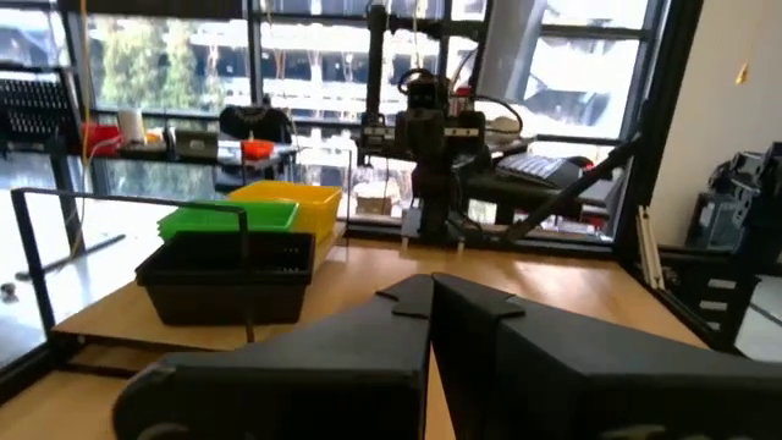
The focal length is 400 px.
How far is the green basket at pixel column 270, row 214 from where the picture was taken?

Seen from the camera, the green basket at pixel column 270, row 214 lies at a depth of 61.2 centimeters.

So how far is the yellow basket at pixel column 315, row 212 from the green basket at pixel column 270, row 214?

The yellow basket at pixel column 315, row 212 and the green basket at pixel column 270, row 214 sit about 6.9 centimeters from each other.

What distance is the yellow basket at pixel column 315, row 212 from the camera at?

Seen from the camera, the yellow basket at pixel column 315, row 212 lies at a depth of 62.1 centimeters.

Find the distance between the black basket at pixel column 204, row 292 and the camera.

The black basket at pixel column 204, row 292 lies at roughly 40.3 centimeters from the camera.

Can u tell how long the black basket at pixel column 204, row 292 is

Along its longest axis, the black basket at pixel column 204, row 292 measures 17.0 centimeters.

